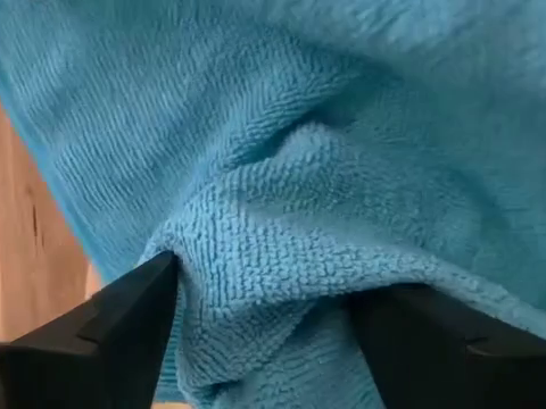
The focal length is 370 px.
fingertips—the blue towel seen at <263, 267> distance in inches? Tell me briefly.
Close to 1.1 in.
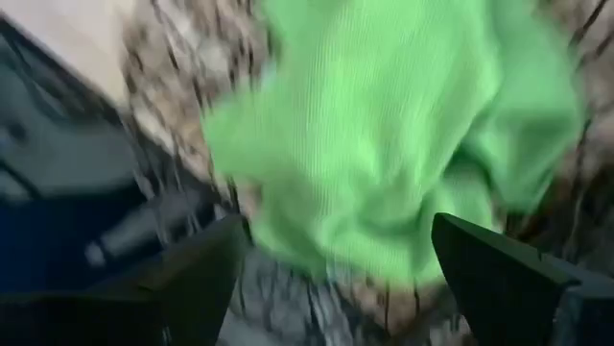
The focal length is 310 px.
fingertips—the green towel seen at <385, 125> distance in inches? Tell me briefly.
Close to 2.8 in.
